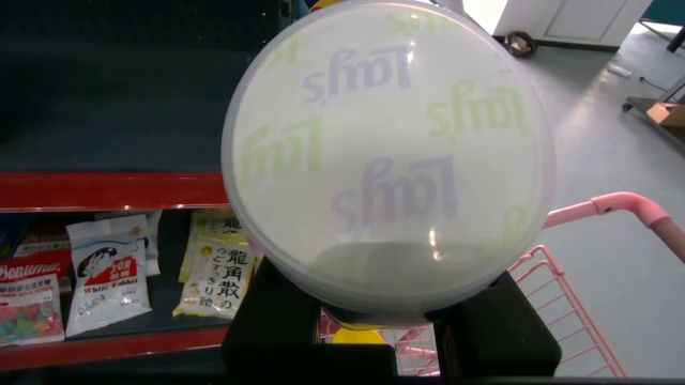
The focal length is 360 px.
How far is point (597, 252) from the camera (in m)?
1.628
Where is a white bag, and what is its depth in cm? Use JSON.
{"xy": [110, 299], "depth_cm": 65.7}
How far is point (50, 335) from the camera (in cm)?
62.8
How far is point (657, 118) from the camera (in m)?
2.408
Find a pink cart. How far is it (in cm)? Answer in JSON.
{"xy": [591, 359], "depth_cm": 121.1}
